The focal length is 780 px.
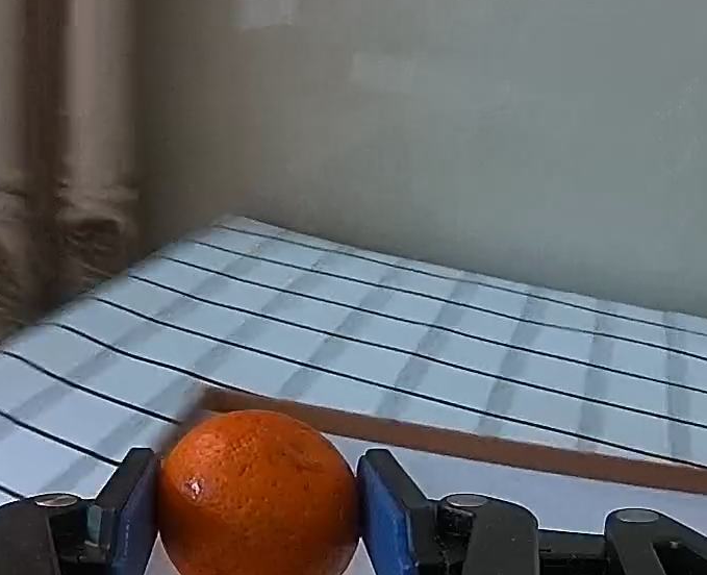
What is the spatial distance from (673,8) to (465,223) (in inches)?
8.45

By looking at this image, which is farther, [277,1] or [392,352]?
[277,1]

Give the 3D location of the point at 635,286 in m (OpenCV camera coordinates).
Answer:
(0.202, 0.000, 0.531)

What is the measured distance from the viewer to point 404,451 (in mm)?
269

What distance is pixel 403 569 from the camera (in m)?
0.105

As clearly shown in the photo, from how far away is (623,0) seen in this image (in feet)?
1.565

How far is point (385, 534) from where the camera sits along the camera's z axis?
11.6cm

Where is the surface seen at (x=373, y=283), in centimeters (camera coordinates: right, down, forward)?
(1.3, -0.2, 50.7)

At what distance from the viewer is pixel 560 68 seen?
0.506 meters

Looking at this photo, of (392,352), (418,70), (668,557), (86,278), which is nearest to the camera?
(668,557)

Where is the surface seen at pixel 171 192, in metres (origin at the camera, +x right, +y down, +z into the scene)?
(-0.152, -0.080, 0.636)

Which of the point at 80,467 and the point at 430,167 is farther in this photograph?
the point at 430,167

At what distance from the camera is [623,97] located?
1.632 ft

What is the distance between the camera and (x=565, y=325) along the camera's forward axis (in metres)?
0.475

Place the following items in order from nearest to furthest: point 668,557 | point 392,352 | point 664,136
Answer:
1. point 668,557
2. point 392,352
3. point 664,136

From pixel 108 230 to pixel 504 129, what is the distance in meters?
0.311

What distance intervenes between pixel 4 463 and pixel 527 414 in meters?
0.242

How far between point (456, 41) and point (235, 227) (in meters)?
0.215

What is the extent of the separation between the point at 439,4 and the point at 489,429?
31.0 centimetres

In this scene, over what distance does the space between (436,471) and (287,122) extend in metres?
0.379

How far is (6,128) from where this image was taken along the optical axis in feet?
1.689

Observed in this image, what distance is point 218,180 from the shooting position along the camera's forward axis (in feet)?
2.030

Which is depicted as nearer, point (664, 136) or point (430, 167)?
point (664, 136)
